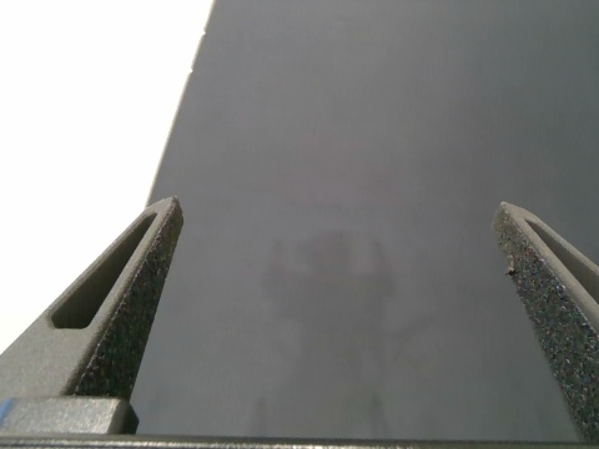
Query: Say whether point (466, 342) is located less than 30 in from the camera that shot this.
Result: yes
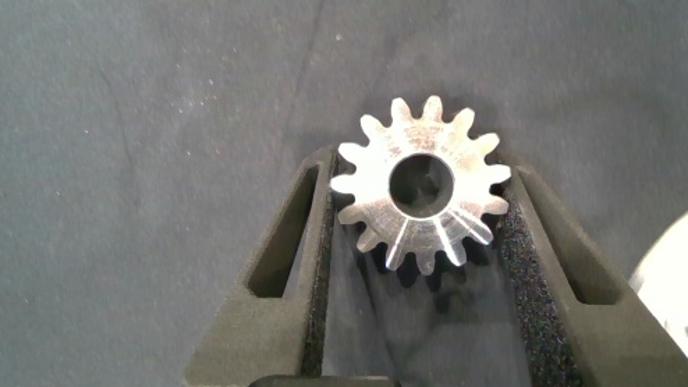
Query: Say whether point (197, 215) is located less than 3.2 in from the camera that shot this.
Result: no
